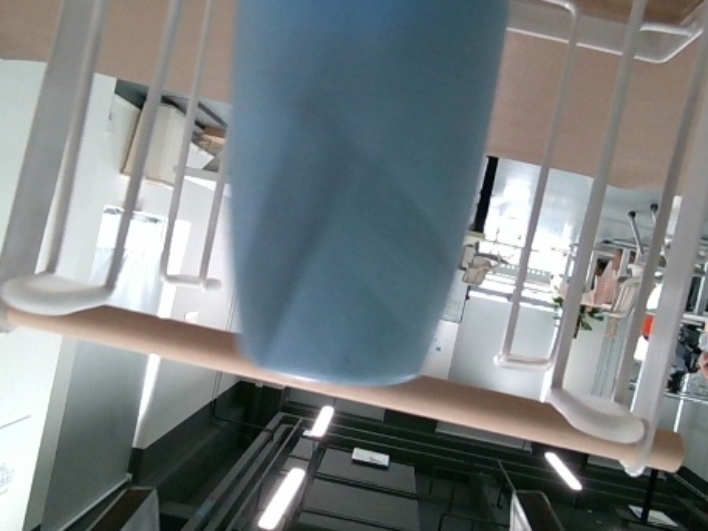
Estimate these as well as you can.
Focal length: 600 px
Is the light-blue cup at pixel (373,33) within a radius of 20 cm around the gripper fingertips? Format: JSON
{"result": true}
